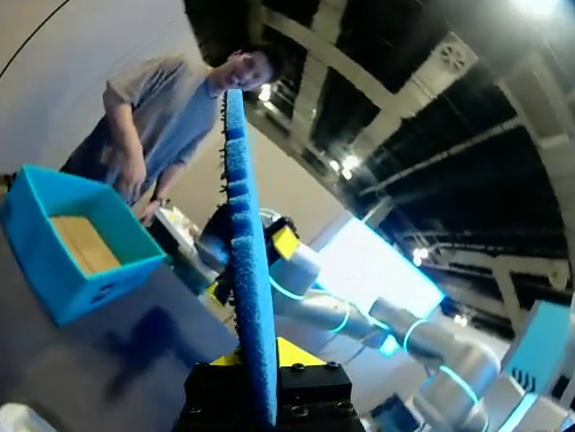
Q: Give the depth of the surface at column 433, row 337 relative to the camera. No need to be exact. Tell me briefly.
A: The range from the camera to the surface at column 433, row 337 is 45 cm.
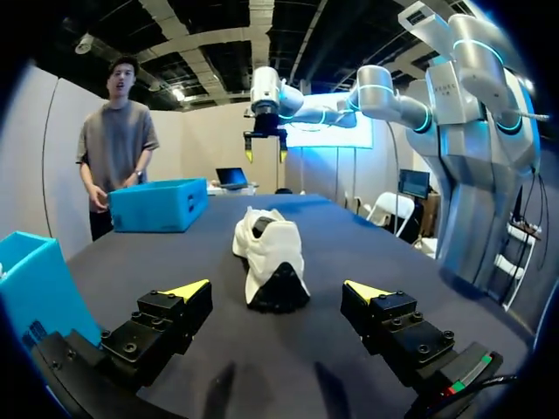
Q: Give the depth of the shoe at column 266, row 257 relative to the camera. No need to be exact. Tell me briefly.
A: The range from the camera to the shoe at column 266, row 257 is 22 cm.
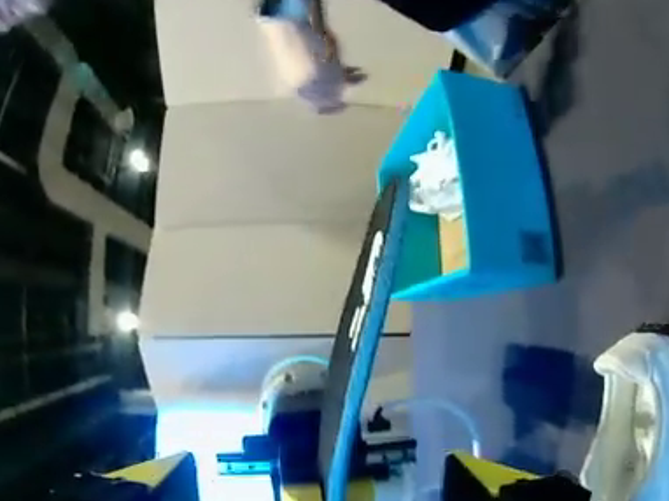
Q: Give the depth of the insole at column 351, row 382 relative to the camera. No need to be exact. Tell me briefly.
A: The range from the camera to the insole at column 351, row 382 is 11 cm.
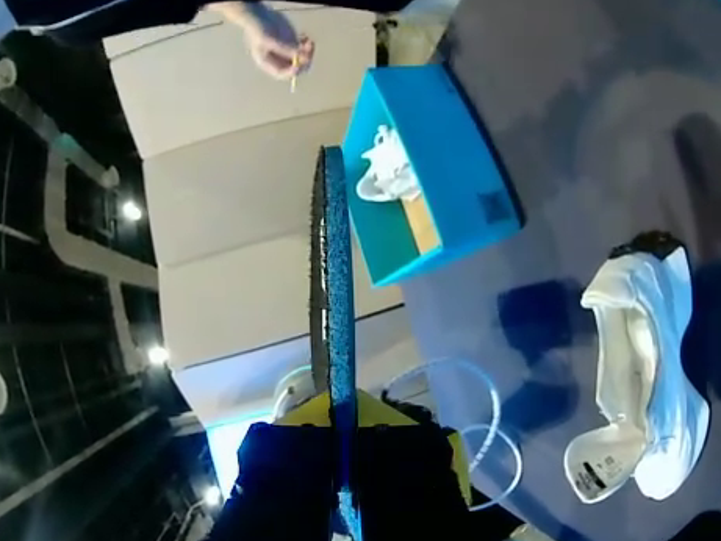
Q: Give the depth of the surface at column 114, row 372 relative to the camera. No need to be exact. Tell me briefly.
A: The range from the camera to the surface at column 114, row 372 is 404 cm.
